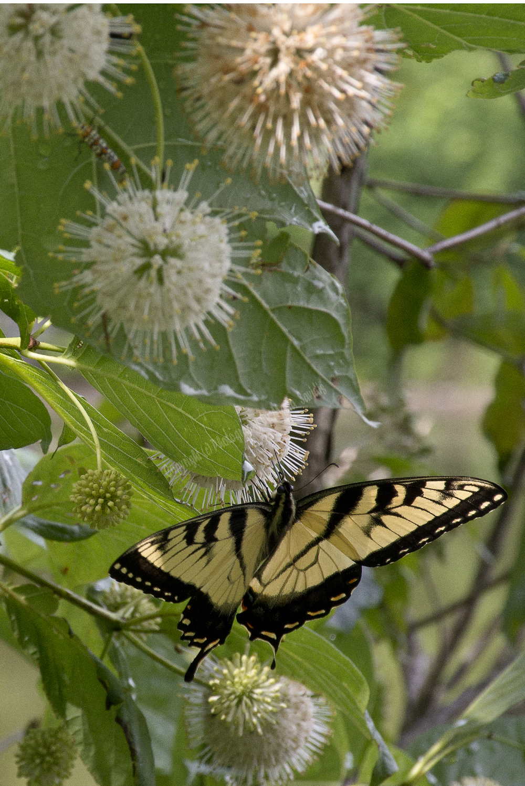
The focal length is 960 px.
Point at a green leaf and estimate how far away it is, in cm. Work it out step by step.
Pixel: (258, 318)
Opposite edges: (19, 129), (361, 406)
Apparent span = √((361 − 19)² + (406 − 129)²) = 440 px
Physical span ≈ 7.6 cm
Distance = focal length × physical span ÷ apparent span = 960 × 7.6 ÷ 440 = 16.6 cm
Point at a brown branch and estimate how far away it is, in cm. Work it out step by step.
Pixel: (338, 267)
Opposite edges: (312, 491), (361, 154)
Apparent span = √((361 − 312)² + (491 − 154)²) = 341 px
Physical span ≈ 9.5 cm
Distance = focal length × physical span ÷ apparent span = 960 × 9.5 ÷ 341 = 26.7 cm
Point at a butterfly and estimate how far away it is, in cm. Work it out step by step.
Pixel: (292, 552)
Opposite edges: (118, 581), (502, 490)
Apparent span = √((502 − 118)² + (581 − 490)²) = 395 px
Physical span ≈ 9.3 cm
Distance = focal length × physical span ÷ apparent span = 960 × 9.3 ÷ 395 = 22.6 cm
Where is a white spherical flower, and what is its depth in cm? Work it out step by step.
Pixel: (156, 264)
Opposite edges: (144, 360), (169, 162)
Apparent span = √((169 − 144)² + (360 − 162)²) = 200 px
Physical span ≈ 3.3 cm
Distance = focal length × physical span ÷ apparent span = 960 × 3.3 ÷ 200 = 15.8 cm
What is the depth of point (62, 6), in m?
0.144
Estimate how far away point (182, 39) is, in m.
0.159
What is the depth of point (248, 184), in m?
0.167
